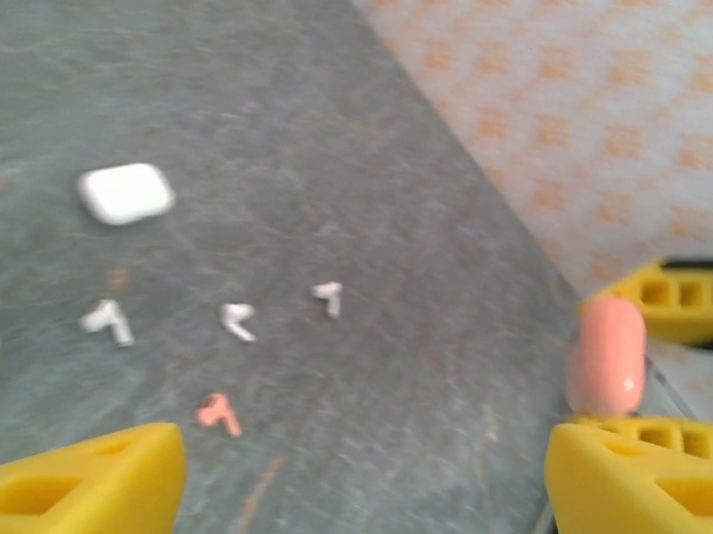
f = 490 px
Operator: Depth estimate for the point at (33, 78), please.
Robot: 38.5 cm
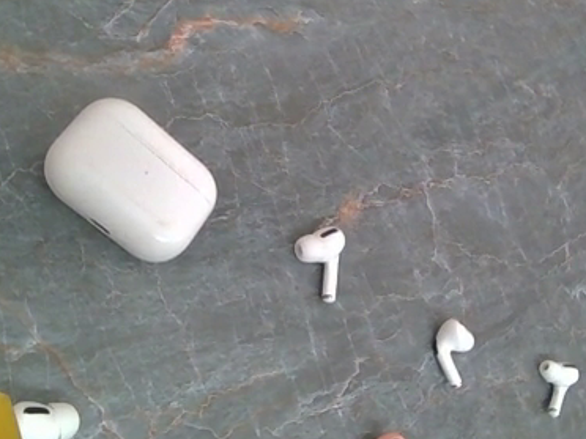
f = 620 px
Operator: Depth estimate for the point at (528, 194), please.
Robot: 40.8 cm
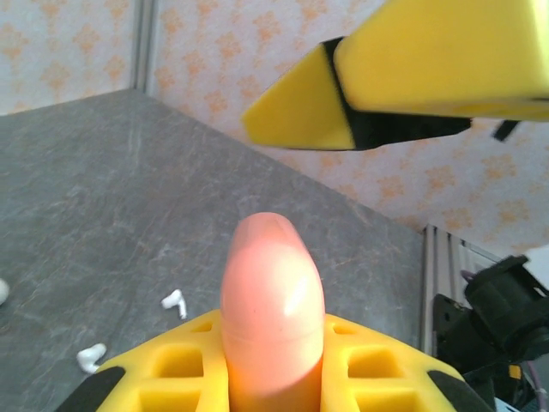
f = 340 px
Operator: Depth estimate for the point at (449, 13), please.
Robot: 6.1 cm
